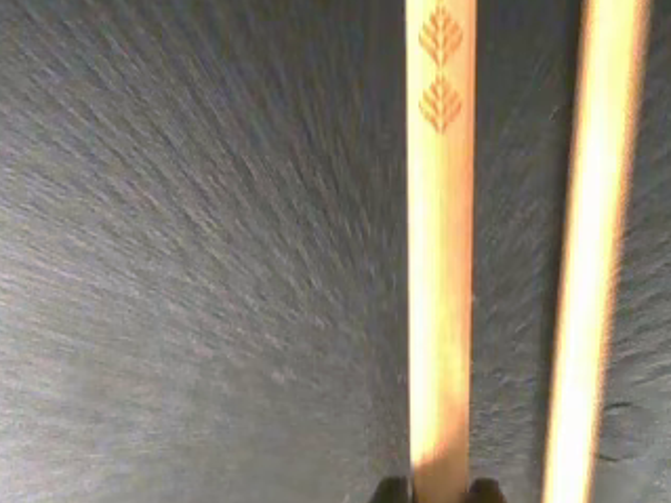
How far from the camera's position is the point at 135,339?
140 millimetres

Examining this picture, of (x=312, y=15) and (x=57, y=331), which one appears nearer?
(x=312, y=15)

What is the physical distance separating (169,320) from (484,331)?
6.1cm

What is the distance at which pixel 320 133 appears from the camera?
0.122 metres

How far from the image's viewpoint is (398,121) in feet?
0.389

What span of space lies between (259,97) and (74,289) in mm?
53

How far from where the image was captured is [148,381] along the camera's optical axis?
14.2 cm

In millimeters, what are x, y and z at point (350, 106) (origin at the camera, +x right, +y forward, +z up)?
(3, 120, 25)

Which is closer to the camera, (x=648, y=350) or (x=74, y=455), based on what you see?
(x=648, y=350)

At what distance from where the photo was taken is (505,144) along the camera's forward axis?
0.378ft

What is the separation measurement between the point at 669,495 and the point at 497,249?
6.2 cm

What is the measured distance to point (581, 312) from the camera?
0.390 feet

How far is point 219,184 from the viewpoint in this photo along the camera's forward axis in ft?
0.420

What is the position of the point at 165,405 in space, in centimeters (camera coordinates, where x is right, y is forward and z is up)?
(-3.4, 14.3, -3.1)

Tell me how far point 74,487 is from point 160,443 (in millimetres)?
23

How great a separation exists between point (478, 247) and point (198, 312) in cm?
5.5

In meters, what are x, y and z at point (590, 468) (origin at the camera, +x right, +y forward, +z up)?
(0.051, 0.129, -0.043)

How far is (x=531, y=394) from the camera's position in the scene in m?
0.127

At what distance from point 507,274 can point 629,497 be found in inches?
2.12

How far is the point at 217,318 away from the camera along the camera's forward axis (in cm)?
13.6
